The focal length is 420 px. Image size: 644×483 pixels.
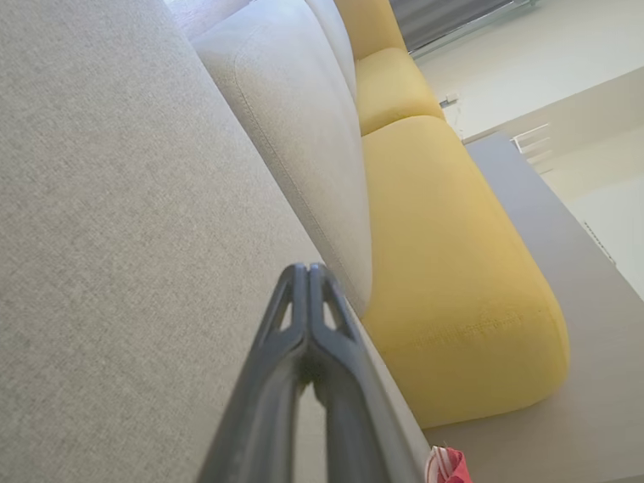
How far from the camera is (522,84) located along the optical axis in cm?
214.0

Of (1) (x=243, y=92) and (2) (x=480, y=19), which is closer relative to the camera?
(1) (x=243, y=92)

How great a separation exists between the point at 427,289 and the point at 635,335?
49.4 cm

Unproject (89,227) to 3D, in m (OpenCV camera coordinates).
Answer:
(-0.112, -0.007, 0.193)

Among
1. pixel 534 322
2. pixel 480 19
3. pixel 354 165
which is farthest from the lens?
pixel 480 19

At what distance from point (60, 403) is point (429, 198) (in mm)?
1085

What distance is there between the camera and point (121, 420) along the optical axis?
0.178 m

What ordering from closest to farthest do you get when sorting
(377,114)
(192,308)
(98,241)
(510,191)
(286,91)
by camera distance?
(98,241) → (192,308) → (286,91) → (510,191) → (377,114)

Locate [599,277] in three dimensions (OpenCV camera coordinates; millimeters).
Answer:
(726, 93, 1102)

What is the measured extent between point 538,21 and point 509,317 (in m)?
2.751

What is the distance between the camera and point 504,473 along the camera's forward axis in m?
0.846

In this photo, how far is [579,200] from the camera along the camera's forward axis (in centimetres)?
173.0

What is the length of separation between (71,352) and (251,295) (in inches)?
5.81

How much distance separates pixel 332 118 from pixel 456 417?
0.722 meters

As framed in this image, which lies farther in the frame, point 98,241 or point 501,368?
point 501,368

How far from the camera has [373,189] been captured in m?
1.311

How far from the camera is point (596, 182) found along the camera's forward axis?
5.795 ft

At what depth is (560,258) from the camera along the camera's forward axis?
3.957 feet

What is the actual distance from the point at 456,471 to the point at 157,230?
19.65 inches

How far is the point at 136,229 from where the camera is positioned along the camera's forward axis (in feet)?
0.724

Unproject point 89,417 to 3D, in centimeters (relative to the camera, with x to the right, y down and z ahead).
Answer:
(-9.6, 7.3, 16.5)

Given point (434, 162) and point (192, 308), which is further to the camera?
point (434, 162)

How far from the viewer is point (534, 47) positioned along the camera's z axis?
2446 mm
